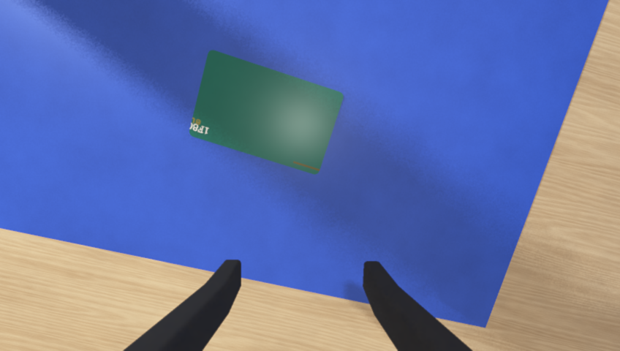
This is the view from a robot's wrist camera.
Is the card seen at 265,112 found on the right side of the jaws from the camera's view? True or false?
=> false
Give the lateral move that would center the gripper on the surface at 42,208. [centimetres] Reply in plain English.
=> For the fingers to line up with the surface at 42,208, the hand should shift 17.3 centimetres to the left.
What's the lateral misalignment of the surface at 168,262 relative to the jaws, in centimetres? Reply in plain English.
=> The lateral offset of the surface at 168,262 from the gripper fingertips is 9.3 centimetres to the left.
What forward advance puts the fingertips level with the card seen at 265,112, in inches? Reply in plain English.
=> Only counting the approach direction, the card seen at 265,112 is forward of the fingertip plane by 2.4 inches.
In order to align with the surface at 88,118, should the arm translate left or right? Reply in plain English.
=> Measured against the claw, the surface at 88,118 lies left.
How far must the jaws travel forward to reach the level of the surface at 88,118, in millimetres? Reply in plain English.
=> Ignoring sideways offset, the surface at 88,118 is ahead of the fingertips along the gripper's pointing direction by 64 millimetres.
